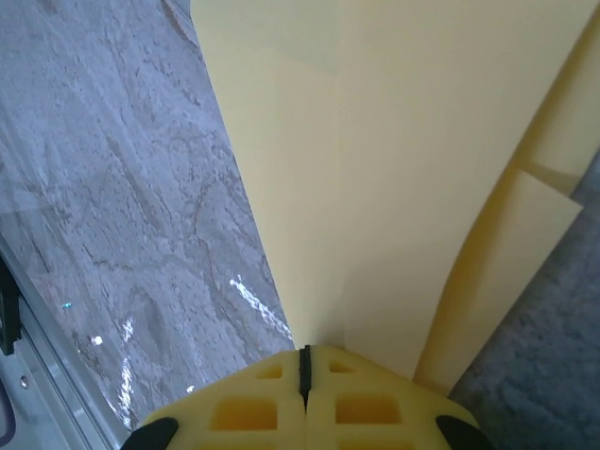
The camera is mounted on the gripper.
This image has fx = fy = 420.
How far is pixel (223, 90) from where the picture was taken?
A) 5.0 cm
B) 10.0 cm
B) 10.0 cm
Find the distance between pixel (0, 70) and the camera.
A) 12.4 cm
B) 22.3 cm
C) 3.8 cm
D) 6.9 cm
B) 22.3 cm
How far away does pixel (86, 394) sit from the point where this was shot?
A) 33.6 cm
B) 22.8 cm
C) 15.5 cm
B) 22.8 cm
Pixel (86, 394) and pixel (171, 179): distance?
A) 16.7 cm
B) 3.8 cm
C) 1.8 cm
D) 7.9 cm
A) 16.7 cm
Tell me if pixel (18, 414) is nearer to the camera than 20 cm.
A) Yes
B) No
B) No
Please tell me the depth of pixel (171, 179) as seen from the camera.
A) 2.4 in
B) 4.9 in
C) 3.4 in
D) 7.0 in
B) 4.9 in
